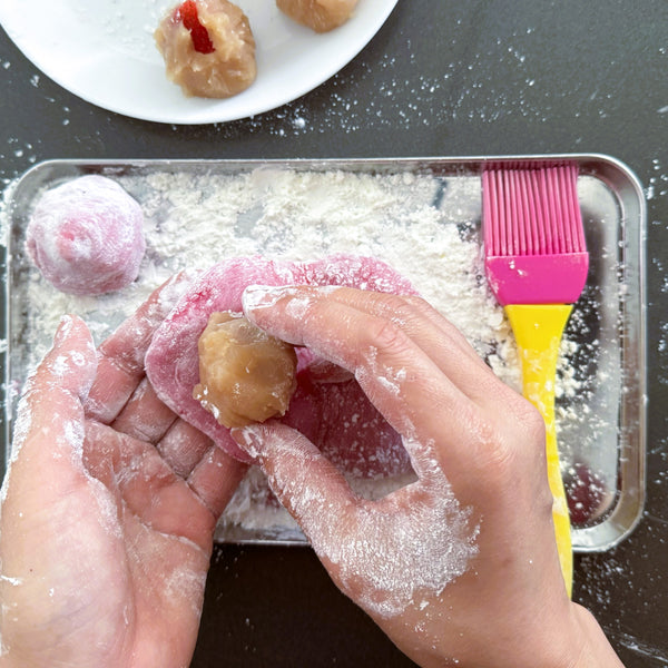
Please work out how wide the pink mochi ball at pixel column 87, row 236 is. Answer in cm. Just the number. 5
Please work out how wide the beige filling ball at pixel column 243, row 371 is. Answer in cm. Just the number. 4
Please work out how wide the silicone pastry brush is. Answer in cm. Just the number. 4
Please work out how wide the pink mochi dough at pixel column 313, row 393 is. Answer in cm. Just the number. 9
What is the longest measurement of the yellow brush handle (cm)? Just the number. 12
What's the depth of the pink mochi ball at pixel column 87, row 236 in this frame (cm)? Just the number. 36
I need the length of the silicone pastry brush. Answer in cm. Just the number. 17
